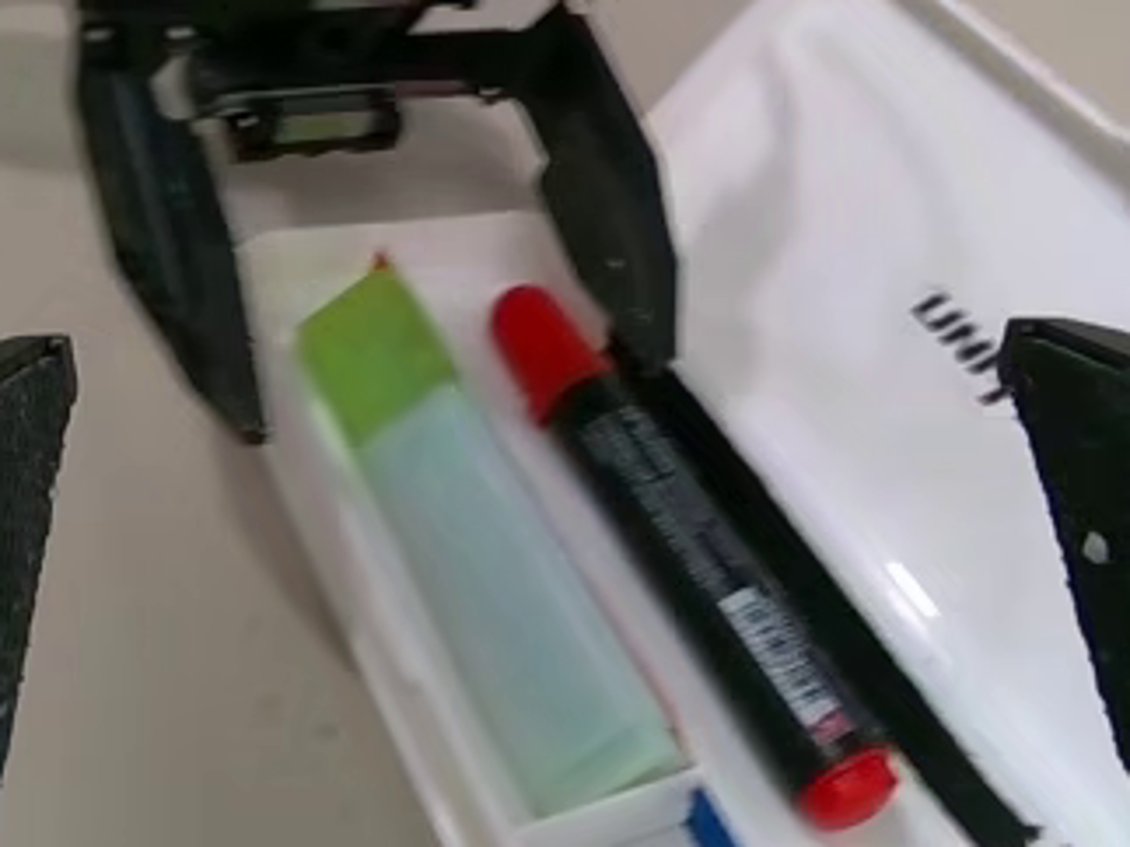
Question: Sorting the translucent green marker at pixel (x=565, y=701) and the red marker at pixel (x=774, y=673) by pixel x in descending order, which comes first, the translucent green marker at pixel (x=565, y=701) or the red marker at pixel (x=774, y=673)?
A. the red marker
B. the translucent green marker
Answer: A.

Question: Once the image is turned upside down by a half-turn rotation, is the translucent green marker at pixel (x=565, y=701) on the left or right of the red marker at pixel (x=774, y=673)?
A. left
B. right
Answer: B.

